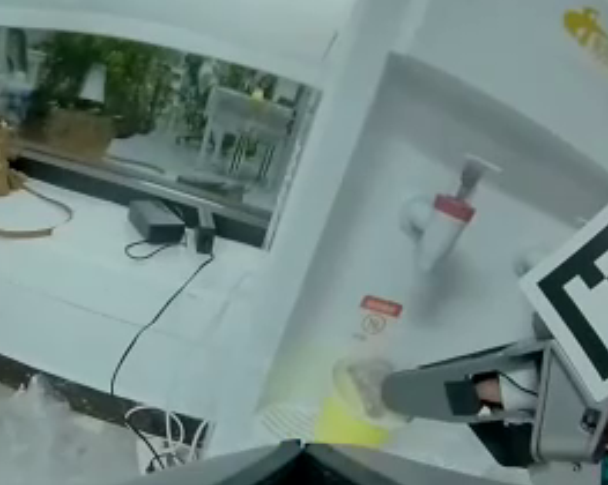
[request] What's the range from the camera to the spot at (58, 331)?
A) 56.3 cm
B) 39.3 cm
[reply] A)
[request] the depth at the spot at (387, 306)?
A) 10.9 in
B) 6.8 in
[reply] A)
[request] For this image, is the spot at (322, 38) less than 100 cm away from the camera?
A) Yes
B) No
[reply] A)
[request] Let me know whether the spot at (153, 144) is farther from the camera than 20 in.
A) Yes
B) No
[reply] A)
